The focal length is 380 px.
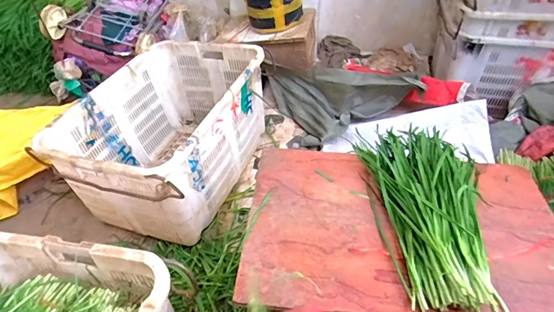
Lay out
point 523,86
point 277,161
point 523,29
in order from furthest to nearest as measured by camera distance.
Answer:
point 523,86 → point 523,29 → point 277,161

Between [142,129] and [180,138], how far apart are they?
0.171 metres

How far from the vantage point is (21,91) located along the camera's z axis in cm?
189.5

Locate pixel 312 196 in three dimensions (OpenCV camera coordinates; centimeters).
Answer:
(7.5, 8.6, 79.7)

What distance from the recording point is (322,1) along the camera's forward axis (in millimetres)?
2088

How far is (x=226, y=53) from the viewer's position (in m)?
1.465

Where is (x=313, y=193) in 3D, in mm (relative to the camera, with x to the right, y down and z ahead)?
(77, 79, 806)

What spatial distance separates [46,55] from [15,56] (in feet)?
0.437

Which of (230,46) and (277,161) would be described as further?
(230,46)

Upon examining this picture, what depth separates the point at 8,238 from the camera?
2.512 ft

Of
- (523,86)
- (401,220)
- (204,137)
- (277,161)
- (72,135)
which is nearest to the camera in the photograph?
(401,220)

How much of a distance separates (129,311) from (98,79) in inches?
56.25

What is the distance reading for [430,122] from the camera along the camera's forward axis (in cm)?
136.2

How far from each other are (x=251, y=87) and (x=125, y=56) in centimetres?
75.1

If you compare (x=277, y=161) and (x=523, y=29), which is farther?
(x=523, y=29)

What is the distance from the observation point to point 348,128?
1562 millimetres

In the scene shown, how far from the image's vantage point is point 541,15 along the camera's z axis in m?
1.364

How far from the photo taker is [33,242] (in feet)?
2.461

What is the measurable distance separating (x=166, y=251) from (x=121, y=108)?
21.74 inches

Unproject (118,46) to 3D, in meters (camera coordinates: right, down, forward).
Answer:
(-0.709, -0.490, 1.691)

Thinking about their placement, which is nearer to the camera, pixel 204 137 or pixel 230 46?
pixel 204 137

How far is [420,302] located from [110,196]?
84.4cm

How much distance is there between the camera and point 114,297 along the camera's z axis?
0.733 metres
